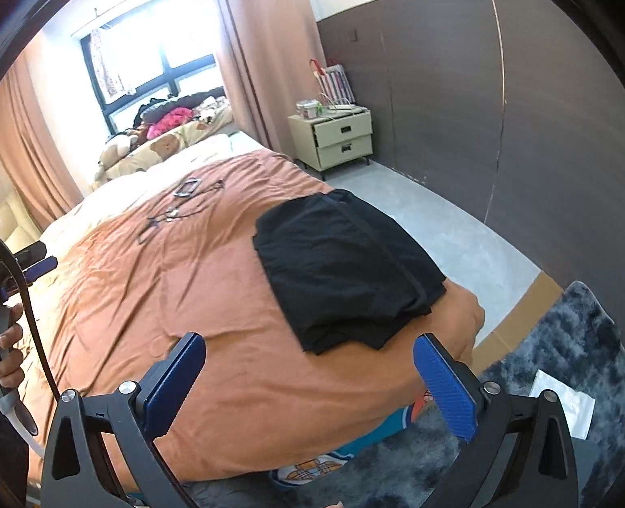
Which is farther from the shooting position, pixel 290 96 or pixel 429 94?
pixel 290 96

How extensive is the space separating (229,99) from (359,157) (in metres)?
1.01

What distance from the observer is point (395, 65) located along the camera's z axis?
115.5 cm

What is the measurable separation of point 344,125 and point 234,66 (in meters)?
0.84

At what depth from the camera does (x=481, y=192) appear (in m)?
1.15

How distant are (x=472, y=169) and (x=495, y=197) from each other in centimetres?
18.9

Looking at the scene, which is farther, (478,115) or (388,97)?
(388,97)

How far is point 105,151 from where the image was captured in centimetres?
120.8

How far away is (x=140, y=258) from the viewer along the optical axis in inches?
22.60

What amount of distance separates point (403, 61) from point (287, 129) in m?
0.97

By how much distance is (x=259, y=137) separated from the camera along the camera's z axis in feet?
5.51

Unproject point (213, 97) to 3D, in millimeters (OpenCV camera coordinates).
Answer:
(-754, -1212, 1610)

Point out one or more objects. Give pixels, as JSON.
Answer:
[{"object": "dark fluffy rug", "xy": [569, 347]}]

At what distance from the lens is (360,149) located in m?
1.73

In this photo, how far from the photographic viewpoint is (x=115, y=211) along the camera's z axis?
898 millimetres

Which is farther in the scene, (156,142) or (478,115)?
(156,142)

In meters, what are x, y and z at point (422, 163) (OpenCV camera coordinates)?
(0.676, -0.566, 1.426)

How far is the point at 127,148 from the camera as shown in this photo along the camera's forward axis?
51.16 inches
